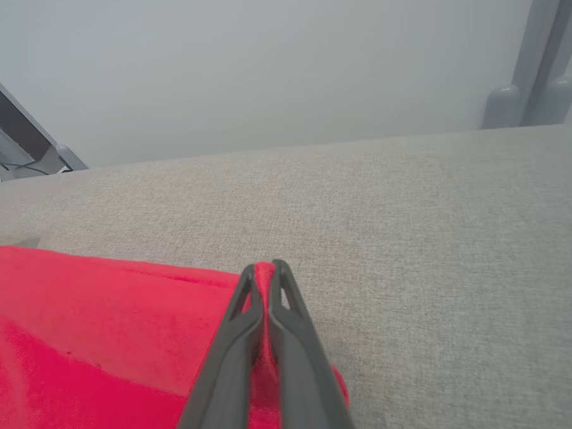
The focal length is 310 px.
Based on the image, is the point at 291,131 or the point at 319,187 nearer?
the point at 319,187

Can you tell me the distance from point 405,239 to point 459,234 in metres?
0.029

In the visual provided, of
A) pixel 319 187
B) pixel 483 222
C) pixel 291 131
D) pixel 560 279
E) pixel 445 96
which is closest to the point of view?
pixel 560 279

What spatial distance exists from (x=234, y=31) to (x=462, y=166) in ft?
1.152

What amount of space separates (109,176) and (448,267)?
1.172 ft

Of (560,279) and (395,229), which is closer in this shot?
(560,279)

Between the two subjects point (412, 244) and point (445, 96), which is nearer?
point (412, 244)

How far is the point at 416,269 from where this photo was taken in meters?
0.175

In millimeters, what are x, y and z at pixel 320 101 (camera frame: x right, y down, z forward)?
(51, -172, 501)

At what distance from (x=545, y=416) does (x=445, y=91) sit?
1.445 feet

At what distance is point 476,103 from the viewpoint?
46.6cm

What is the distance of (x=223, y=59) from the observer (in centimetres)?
46.5

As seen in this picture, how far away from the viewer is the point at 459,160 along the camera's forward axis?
0.236 metres

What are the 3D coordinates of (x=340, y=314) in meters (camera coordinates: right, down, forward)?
(0.029, 0.054, 0.165)

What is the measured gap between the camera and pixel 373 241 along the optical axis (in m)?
0.196

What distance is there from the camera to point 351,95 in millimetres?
489

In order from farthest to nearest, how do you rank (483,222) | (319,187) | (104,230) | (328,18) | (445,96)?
(445,96) → (328,18) → (104,230) → (319,187) → (483,222)

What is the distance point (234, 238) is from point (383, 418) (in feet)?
0.486

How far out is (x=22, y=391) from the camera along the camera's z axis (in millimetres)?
167

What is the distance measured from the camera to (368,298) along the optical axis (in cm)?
16.9

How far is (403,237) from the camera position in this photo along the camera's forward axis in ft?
0.633

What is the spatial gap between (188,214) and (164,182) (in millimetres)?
65

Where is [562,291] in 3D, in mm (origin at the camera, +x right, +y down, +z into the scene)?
(129, 36, 149)
